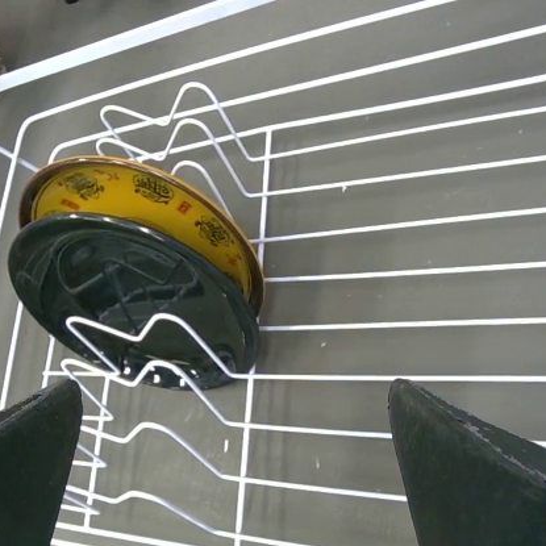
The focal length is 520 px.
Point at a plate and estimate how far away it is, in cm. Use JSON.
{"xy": [113, 187], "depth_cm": 27.6}
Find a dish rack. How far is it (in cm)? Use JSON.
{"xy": [354, 170], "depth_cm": 33.8}
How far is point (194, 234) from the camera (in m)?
0.284
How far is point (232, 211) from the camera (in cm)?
37.1
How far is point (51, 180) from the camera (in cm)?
27.3
